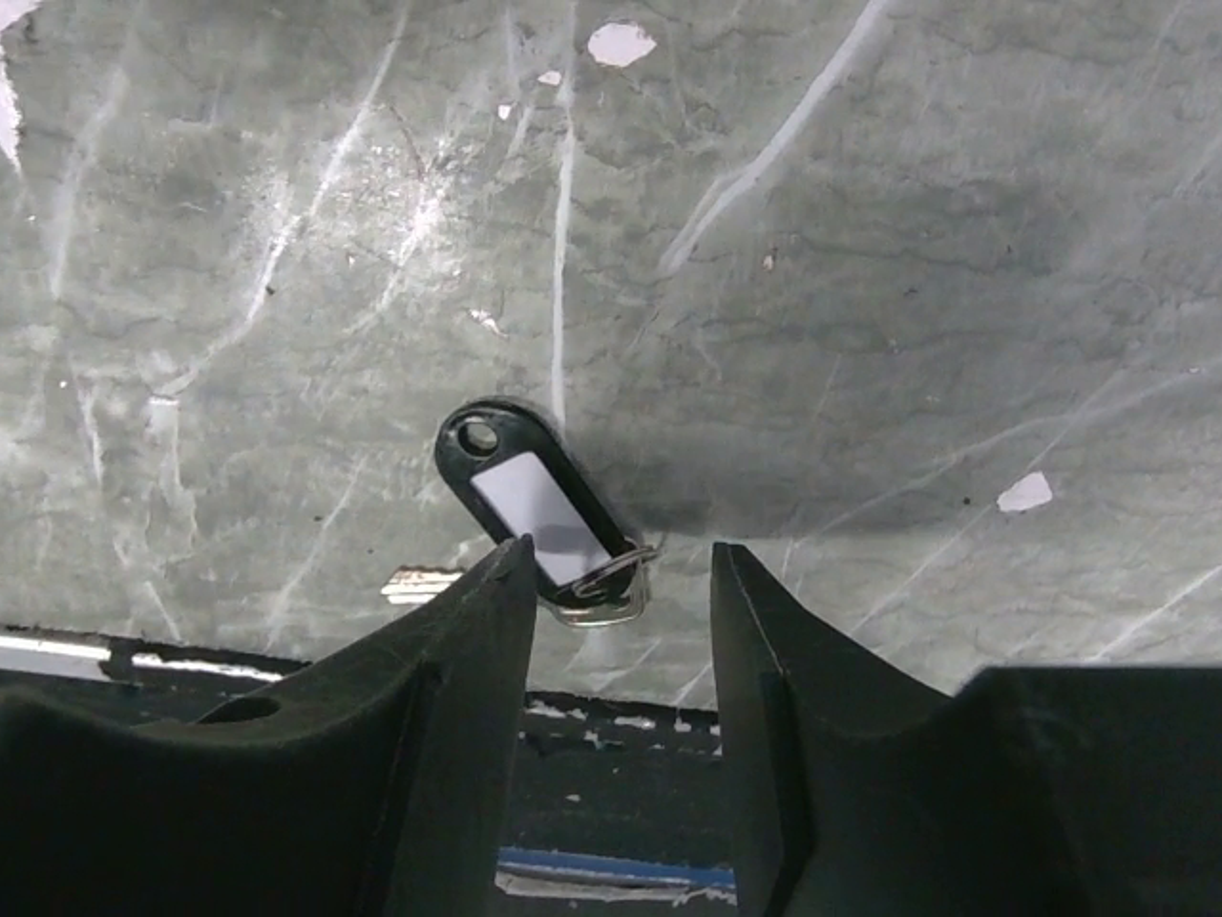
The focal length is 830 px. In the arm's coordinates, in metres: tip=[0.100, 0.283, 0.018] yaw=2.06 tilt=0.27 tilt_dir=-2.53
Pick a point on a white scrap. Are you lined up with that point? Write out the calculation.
White scrap: at (621, 42)
Where the gripper would land: (627, 528)
Offset right in the image ≈ 0.000 m
Offset up in the image ≈ 0.083 m
Image right, in the arm's axes = (cos(yaw), sin(yaw)) = (cos(2.06), sin(2.06)) = (-0.470, 0.883)
Image up, in the arm's axes = (-sin(yaw), cos(yaw)) = (-0.883, -0.470)
Move = offset right × image right + offset up × image up = 0.000 × (-0.470, 0.883) + 0.083 × (-0.883, -0.470) = (-0.073, -0.039) m
New position = tip + move = (0.100, 0.283) + (-0.073, -0.039) = (0.027, 0.244) m
Distance to move = √((-0.073)² + (-0.039)²) = 0.083 m
Lined up (within 0.02 m)? 0.083 ≥ 0.02, so no
